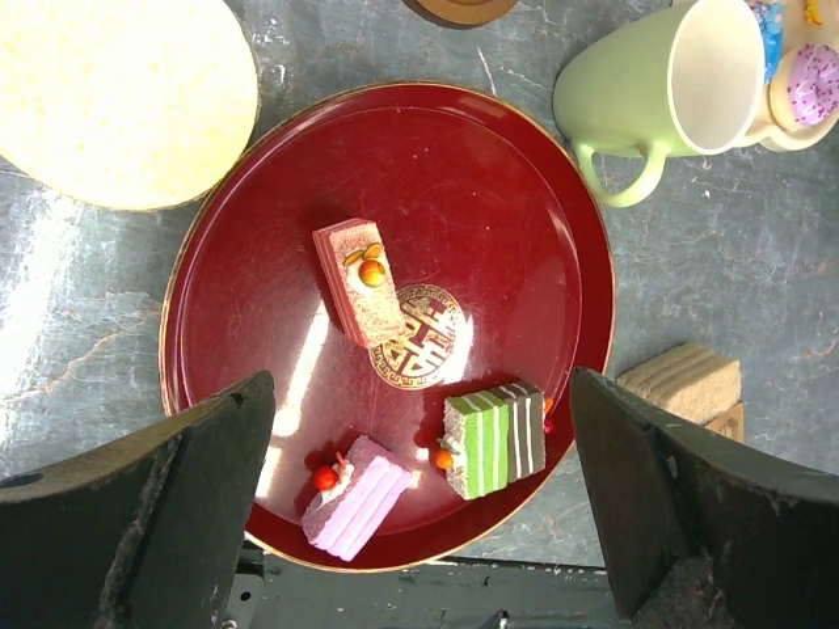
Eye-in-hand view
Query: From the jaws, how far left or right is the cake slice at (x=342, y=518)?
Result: Left by 4.8 centimeters
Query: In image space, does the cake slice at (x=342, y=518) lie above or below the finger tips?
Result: Below
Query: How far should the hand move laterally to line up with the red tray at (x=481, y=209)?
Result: Right by 3.8 centimeters
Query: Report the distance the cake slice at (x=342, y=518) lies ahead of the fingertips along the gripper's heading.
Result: About 2.4 centimeters
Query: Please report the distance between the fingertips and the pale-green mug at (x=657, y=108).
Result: About 21.6 centimeters
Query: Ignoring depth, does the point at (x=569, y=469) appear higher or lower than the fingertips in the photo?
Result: Lower
